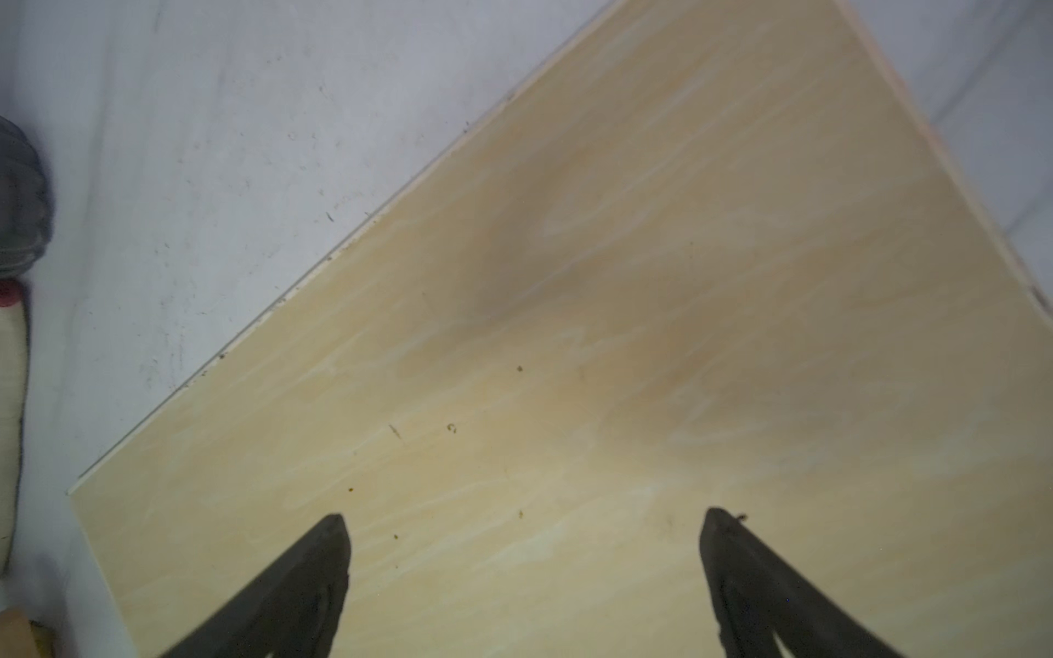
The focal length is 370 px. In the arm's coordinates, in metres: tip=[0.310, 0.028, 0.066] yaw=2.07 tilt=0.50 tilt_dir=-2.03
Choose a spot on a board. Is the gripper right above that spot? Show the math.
Board: at (689, 298)
Where the gripper would land: (562, 450)
Offset right in the picture ≈ 0.044 m
Offset up in the picture ≈ 0.056 m
Picture right, in the arm's axes = (cos(yaw), sin(yaw)) = (cos(2.07), sin(2.07)) = (-0.479, 0.878)
Picture up, in the arm's axes = (-sin(yaw), cos(yaw)) = (-0.878, -0.479)
Move = offset right × picture right + offset up × picture up = 0.044 × (-0.479, 0.878) + 0.056 × (-0.878, -0.479) = (-0.070, 0.012) m
New position = tip + move = (0.310, 0.028) + (-0.070, 0.012) = (0.240, 0.040) m
Distance to move = √((-0.070)² + 0.012²) = 0.071 m
Lined up (within 0.02 m)? 0.071 ≥ 0.02, so no
